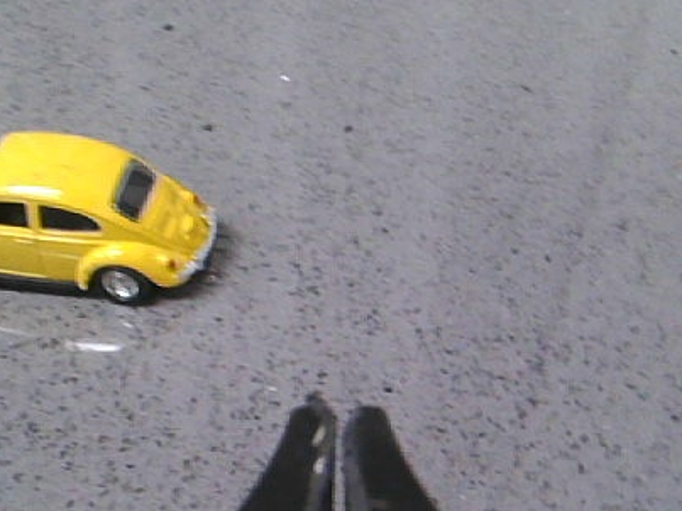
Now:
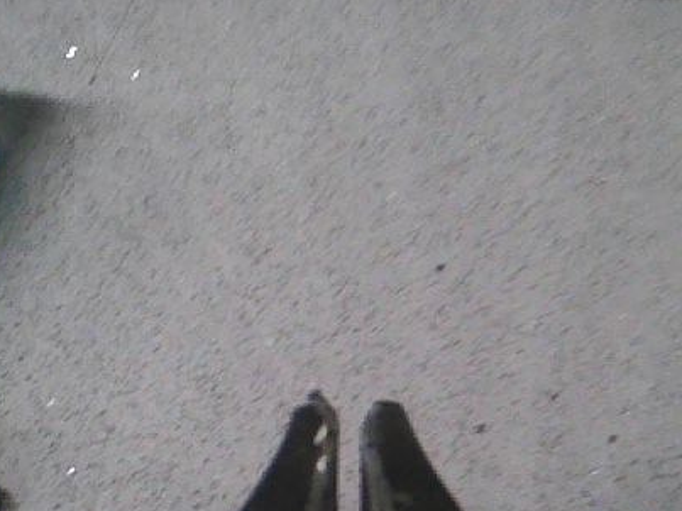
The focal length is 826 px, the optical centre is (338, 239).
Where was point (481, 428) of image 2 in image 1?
[206, 125]
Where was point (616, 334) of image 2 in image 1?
[348, 65]
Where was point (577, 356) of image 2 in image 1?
[310, 78]
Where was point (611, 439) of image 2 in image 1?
[343, 127]
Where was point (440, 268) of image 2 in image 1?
[170, 27]
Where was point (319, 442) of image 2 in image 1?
on the gripper
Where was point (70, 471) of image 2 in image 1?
out of view
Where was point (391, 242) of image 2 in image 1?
[118, 11]
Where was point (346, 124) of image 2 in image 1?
out of view
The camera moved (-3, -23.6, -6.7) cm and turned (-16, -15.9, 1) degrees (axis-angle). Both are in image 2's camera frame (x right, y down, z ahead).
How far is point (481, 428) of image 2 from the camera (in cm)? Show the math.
Match in image 1: (206, 125)
Lens distortion: small
Without the rotation = (206, 125) rotated by (16, 15.9, -1) degrees = (433, -126)
Parallax in y = -126 - 428 = -554 px
Pixels from centre = -126 - 239 = -365 px
Depth = (focal length * move down - pixels from centre * move ahead) / parallax = (826 * (-23.6) - (-365) * (-6.7)) / (-554) = (-19493.6 - 2445.5) / (-554) = -21939.1 / (-554) = 39.6 cm
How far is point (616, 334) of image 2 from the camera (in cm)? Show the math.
Match in image 1: (348, 65)
Lens distortion: small
Without the rotation = (348, 65) rotated by (16, 15.9, -1) degrees = (594, -217)
Parallax in y = -217 - 334 = -551 px
Pixels from centre = -217 - 239 = -456 px
Depth = (focal length * move down - pixels from centre * move ahead) / parallax = (826 * (-23.6) - (-456) * (-6.7)) / (-551) = (-19493.6 - 3055.2) / (-551) = -22548.8 / (-551) = 40.9 cm
